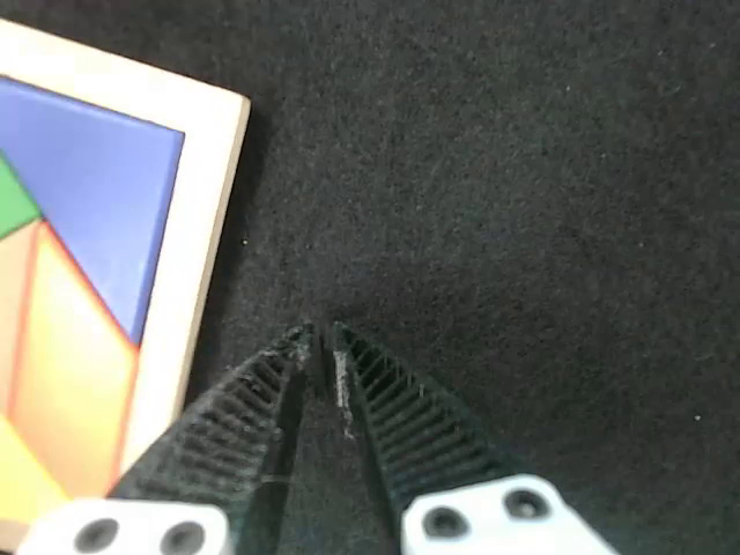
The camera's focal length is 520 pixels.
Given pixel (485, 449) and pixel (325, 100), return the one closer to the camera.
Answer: pixel (485, 449)
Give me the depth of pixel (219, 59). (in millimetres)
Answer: approximately 115mm
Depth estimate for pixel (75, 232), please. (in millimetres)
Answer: approximately 121mm
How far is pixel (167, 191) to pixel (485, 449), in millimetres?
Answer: approximately 86mm
